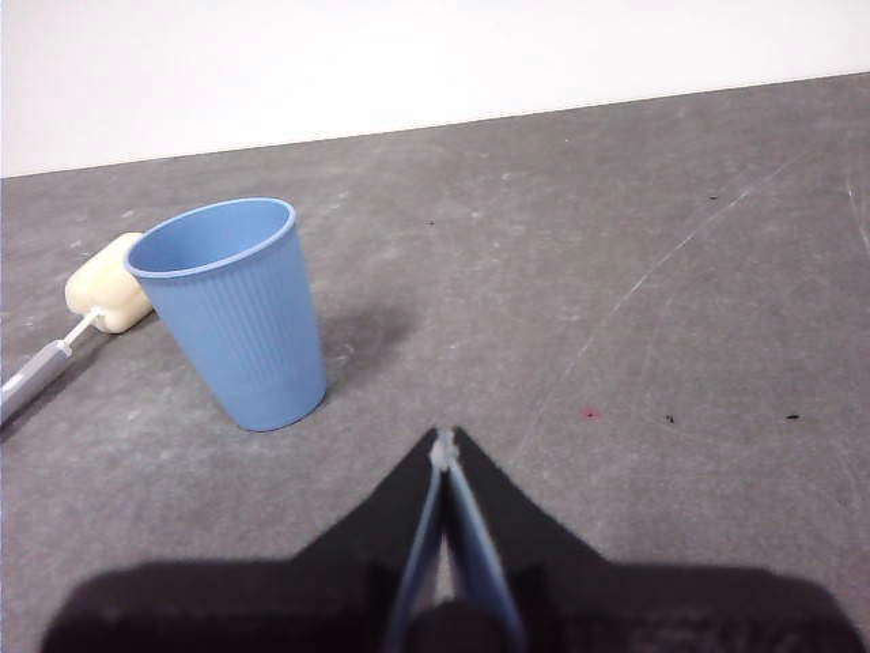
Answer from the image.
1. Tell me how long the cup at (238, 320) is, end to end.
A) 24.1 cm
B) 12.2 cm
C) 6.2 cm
B
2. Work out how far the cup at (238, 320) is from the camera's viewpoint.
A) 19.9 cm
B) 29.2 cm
B
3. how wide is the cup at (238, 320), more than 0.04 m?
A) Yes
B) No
A
